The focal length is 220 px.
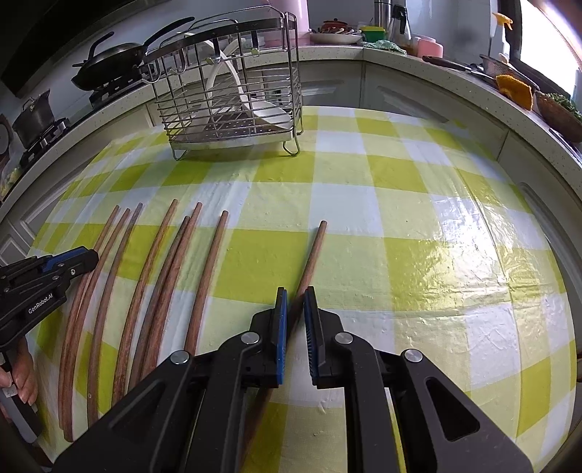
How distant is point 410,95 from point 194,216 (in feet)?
1.76

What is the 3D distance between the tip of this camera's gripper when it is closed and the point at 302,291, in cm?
0.9

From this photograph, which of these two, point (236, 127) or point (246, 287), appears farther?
point (236, 127)

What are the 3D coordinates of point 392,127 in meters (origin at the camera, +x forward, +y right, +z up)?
(0.273, 0.145, 0.165)

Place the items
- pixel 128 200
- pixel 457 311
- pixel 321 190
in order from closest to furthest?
pixel 457 311 < pixel 321 190 < pixel 128 200

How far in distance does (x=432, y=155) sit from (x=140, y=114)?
59.5 centimetres

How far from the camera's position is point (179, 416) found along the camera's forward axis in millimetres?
43

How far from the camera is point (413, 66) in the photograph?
315 millimetres

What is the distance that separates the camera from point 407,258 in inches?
5.68

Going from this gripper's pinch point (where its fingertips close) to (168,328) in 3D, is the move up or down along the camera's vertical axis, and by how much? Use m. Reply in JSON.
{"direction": "down", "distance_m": 0.021}

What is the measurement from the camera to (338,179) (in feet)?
0.66

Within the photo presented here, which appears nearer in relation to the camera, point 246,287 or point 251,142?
point 246,287

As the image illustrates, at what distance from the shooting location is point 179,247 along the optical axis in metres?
0.16

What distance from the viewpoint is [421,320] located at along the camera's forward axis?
0.383 ft

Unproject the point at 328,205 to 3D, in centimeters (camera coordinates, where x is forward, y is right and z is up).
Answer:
(18.0, 2.9, 2.9)

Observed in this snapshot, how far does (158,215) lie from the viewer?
19.0 centimetres

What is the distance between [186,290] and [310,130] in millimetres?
238

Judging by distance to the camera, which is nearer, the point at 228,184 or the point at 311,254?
the point at 311,254

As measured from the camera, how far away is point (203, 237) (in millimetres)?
168

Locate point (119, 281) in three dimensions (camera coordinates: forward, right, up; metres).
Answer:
(0.146, -0.145, -0.034)

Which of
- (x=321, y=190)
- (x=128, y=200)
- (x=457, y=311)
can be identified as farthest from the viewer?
(x=128, y=200)

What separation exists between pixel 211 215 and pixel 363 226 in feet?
0.41

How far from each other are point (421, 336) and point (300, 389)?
7.7 cm

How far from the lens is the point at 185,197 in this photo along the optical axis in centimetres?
20.2

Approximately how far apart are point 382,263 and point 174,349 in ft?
0.48

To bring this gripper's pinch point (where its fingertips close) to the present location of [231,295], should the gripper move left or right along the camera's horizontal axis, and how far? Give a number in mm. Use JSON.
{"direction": "left", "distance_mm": 40}

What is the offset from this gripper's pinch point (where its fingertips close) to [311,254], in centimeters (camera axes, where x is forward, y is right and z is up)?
(2.2, 1.2, 2.7)
